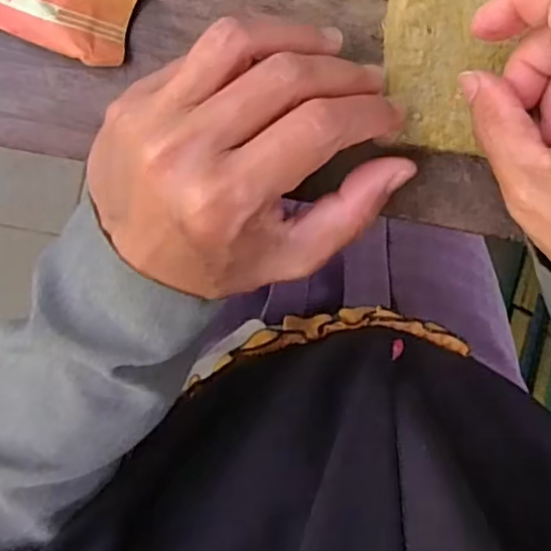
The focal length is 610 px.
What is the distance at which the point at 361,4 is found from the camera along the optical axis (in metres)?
0.225

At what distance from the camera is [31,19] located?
0.685 ft

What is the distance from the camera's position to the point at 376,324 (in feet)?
1.238

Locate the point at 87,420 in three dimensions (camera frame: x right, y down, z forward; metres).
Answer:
(-0.064, 0.046, 0.247)

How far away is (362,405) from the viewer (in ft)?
1.014

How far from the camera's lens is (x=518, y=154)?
0.612 feet

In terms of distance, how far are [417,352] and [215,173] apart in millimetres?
225

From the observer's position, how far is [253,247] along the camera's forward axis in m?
0.203

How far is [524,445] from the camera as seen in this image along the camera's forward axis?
0.306 m

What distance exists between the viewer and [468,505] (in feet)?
0.813

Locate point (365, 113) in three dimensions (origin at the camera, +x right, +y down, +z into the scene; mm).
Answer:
(29, -52, 186)

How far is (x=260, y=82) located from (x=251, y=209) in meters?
0.038

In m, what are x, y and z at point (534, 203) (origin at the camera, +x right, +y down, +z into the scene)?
(0.081, -0.023, 0.182)

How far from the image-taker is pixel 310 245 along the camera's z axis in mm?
217
